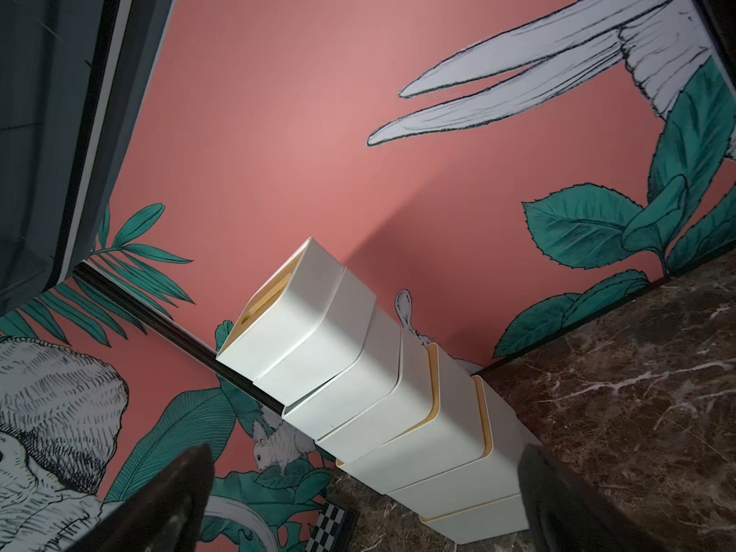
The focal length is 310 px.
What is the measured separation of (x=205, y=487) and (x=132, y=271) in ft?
3.188

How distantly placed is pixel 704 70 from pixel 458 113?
31.1 centimetres

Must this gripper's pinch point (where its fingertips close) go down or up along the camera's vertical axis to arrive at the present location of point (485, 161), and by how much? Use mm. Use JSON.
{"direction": "up", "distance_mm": 235}

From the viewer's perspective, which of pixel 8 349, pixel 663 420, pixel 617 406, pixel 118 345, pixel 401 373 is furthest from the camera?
pixel 118 345

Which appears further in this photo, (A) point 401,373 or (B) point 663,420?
(B) point 663,420

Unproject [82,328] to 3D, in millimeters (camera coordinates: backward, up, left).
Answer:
(-781, -126, 742)

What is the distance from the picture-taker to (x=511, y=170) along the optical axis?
53.8cm

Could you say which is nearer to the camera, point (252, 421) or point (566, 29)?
point (566, 29)

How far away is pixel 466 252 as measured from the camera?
634 millimetres

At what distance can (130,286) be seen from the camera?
87.3 centimetres

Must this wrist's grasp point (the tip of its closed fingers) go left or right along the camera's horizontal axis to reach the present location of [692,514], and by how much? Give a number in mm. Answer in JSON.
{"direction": "right", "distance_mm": 382}

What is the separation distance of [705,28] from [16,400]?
1313 mm

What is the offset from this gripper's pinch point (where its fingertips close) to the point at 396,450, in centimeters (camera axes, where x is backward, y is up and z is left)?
(-31.7, -16.5, -3.9)

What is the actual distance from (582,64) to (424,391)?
0.476 metres

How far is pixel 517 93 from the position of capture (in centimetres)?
47.9

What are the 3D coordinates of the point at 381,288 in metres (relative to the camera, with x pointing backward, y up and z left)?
(-0.728, -0.029, -0.031)

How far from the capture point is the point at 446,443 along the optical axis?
1.284 feet

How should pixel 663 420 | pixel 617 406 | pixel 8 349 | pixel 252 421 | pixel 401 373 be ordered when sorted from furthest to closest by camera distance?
pixel 252 421
pixel 8 349
pixel 617 406
pixel 663 420
pixel 401 373

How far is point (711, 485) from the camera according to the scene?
0.365 metres

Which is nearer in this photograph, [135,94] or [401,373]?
[401,373]

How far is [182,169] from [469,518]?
83.0 cm

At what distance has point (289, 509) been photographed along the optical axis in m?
0.885

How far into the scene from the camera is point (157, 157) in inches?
26.60

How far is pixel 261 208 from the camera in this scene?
69.0cm

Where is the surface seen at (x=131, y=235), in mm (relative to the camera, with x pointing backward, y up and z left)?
(-789, 98, 612)

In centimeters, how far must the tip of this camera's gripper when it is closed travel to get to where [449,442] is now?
34.7

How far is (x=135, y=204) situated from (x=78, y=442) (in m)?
0.521
